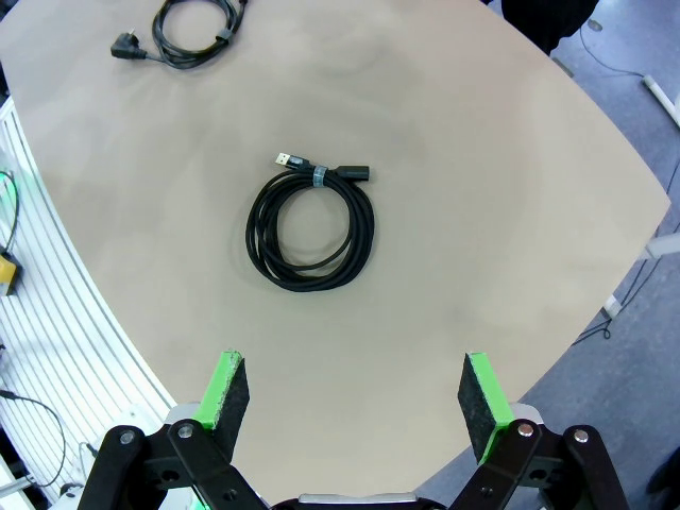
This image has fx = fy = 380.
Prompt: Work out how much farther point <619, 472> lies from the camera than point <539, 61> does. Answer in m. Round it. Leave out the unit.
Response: 0.73

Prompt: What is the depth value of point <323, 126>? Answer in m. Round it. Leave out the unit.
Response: 0.40

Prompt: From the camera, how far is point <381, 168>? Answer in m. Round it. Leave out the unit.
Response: 0.39

